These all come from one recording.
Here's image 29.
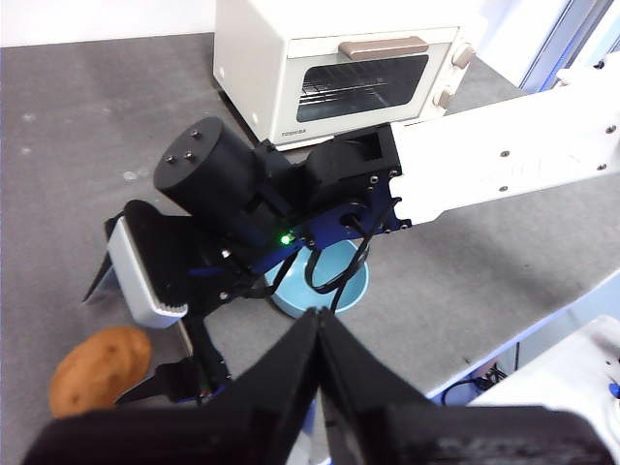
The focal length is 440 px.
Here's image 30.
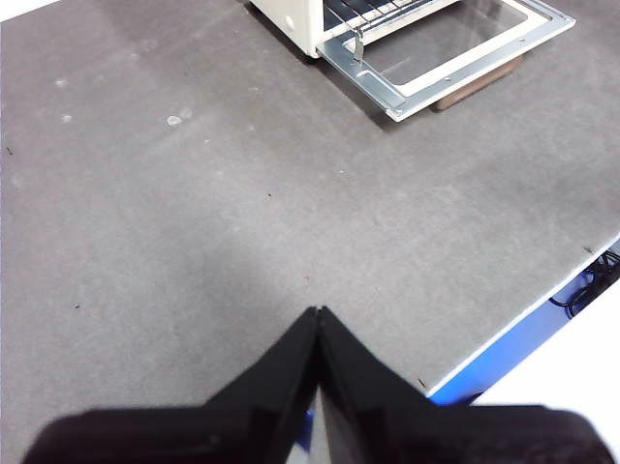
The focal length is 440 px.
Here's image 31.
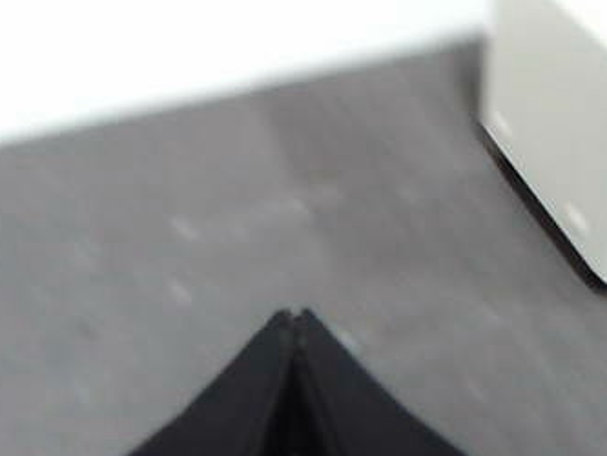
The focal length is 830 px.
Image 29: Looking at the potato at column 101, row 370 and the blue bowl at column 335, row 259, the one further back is the blue bowl.
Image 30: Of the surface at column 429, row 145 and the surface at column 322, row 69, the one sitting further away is the surface at column 322, row 69.
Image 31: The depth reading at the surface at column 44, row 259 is 0.699 metres.
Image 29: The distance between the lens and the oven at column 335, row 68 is 0.588 metres.
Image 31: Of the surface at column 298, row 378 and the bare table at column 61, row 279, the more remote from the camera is the bare table at column 61, row 279.
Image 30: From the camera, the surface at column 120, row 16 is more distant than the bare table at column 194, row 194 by 0.178 metres.
